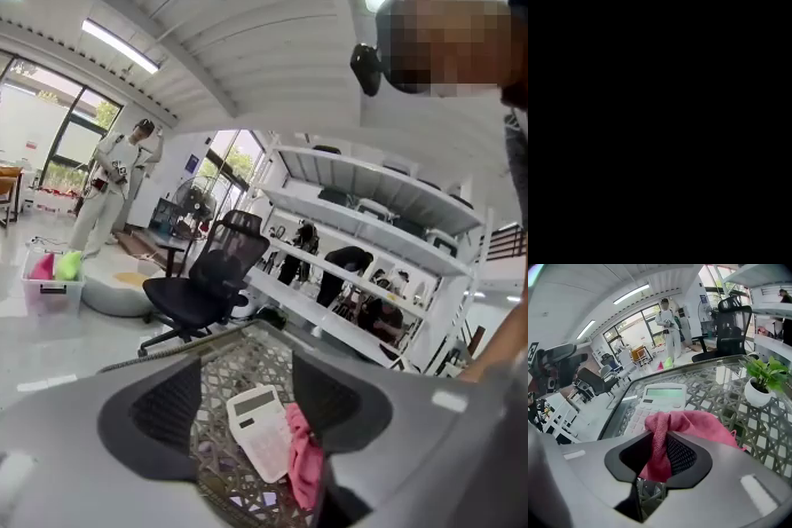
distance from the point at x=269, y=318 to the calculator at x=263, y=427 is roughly 1.35 m
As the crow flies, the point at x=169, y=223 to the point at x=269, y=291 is 3.73 m.
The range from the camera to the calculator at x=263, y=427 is 0.22 m.
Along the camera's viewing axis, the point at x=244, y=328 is 0.59 m out.
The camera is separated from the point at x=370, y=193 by 1.53 m.
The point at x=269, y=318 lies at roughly 1.56 m from the camera.
